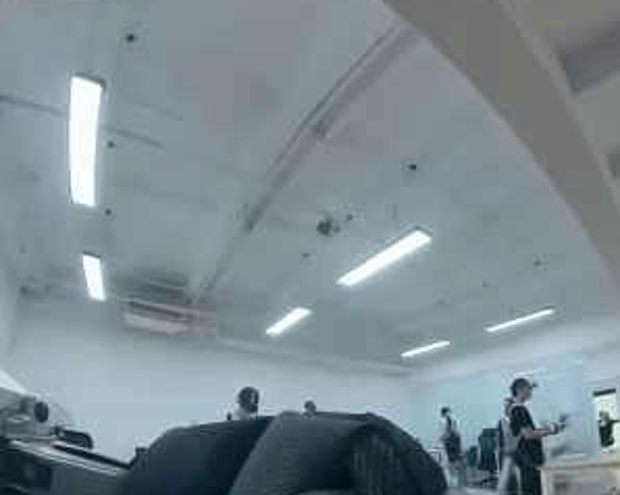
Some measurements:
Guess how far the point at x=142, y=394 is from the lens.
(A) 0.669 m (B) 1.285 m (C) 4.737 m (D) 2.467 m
(C)
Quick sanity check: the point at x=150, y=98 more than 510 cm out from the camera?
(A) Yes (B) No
(B)
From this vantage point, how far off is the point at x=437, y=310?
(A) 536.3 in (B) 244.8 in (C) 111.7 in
(B)
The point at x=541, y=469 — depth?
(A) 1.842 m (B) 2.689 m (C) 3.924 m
(A)
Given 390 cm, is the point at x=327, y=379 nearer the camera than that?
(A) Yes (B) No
(B)
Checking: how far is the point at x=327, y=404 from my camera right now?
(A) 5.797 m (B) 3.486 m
(A)
